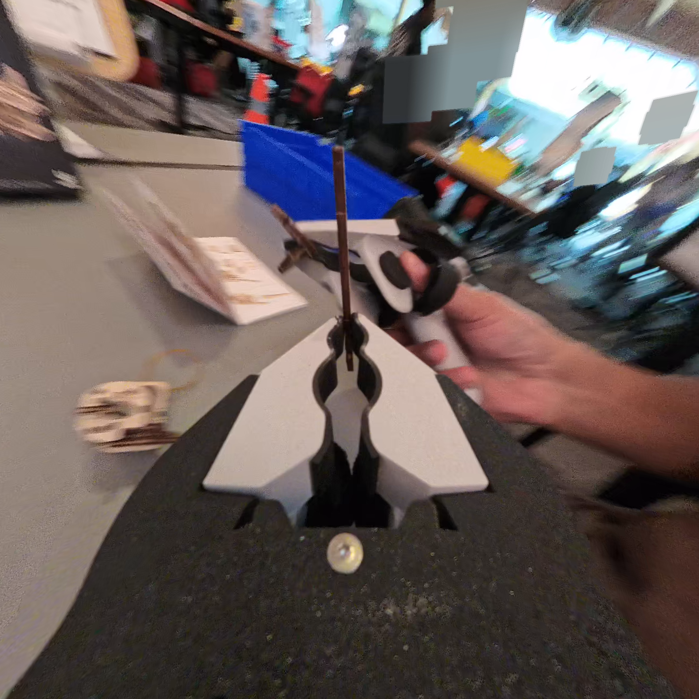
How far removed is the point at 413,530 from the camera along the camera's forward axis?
0.182ft

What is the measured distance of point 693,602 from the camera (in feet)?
0.603

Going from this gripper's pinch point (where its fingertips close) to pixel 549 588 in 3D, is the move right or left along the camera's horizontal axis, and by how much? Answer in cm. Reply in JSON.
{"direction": "right", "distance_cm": 3.2}

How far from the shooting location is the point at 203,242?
38.6cm

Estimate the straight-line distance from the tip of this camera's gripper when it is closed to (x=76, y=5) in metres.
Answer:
0.565

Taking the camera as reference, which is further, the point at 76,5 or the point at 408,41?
the point at 408,41

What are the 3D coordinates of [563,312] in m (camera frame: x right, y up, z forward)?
(2.046, 0.353, 2.800)

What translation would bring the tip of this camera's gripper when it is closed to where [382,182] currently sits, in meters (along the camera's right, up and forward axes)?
(0.068, 0.334, 0.460)

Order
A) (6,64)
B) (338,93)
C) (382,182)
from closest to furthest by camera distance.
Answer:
(6,64) → (382,182) → (338,93)

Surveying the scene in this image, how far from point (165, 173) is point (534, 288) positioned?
3376mm

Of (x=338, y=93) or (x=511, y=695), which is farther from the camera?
(x=338, y=93)

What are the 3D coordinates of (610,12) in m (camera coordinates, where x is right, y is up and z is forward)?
(3.804, 4.912, 4.270)

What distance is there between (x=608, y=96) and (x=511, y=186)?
1001 millimetres

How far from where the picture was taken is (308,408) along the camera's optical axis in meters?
0.083

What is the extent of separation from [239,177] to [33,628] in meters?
0.678

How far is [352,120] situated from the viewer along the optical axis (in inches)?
103.44

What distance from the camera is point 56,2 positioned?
34.5cm

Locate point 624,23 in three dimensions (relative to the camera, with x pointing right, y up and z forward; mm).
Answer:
(3845, 4569, 4106)

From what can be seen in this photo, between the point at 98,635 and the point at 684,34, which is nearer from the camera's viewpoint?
the point at 98,635

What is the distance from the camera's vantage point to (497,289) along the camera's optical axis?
2.612 metres

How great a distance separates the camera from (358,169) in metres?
0.632

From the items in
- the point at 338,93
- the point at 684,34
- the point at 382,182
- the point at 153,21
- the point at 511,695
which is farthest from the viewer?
the point at 684,34

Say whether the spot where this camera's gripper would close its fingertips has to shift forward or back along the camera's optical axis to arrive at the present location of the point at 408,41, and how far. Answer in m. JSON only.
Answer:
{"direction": "forward", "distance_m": 1.707}

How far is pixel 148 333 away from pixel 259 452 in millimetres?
249

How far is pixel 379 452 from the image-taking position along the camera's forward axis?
2.80 inches

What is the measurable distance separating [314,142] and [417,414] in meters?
0.755

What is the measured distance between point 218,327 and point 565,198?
377.0cm
